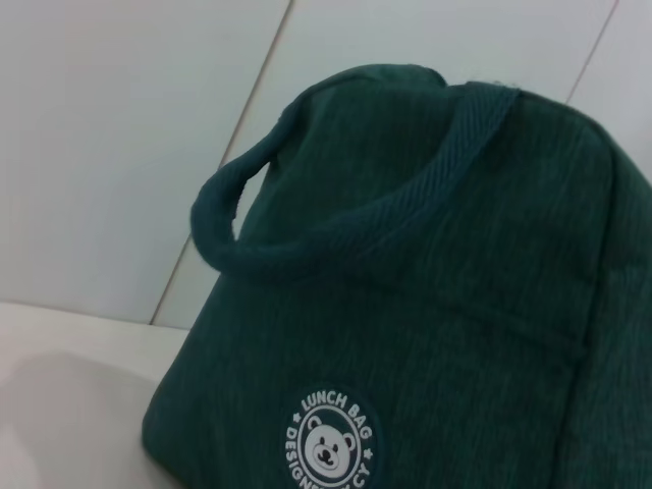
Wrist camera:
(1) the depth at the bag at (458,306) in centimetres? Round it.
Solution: 23
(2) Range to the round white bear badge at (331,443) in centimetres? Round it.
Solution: 24
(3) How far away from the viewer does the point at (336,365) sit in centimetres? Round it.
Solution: 25
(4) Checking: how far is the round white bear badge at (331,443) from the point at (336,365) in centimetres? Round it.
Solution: 3
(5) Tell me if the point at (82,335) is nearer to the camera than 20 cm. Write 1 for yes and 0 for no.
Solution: 0
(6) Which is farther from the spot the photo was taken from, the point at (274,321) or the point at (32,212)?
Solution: point at (32,212)
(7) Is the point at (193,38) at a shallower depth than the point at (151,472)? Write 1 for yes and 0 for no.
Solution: 0
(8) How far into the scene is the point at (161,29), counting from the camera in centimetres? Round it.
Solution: 39
